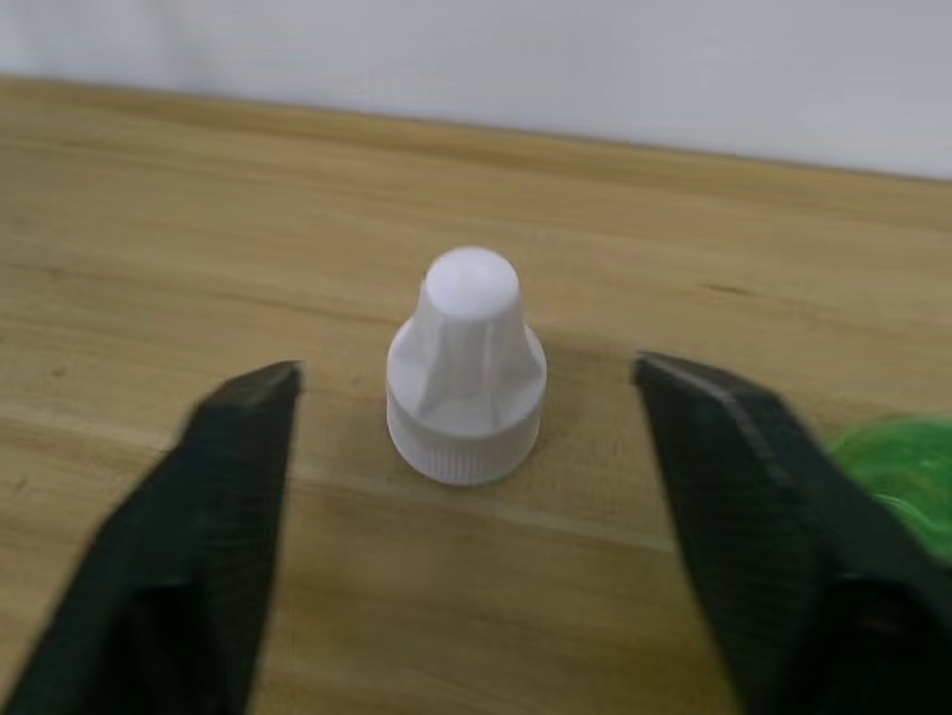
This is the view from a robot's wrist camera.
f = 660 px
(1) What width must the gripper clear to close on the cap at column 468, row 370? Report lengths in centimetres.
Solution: The width across the cap at column 468, row 370 works out to 2.4 cm.
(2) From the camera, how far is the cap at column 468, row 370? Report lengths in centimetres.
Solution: Along the camera's viewing axis, the cap at column 468, row 370 is 9.2 cm out.
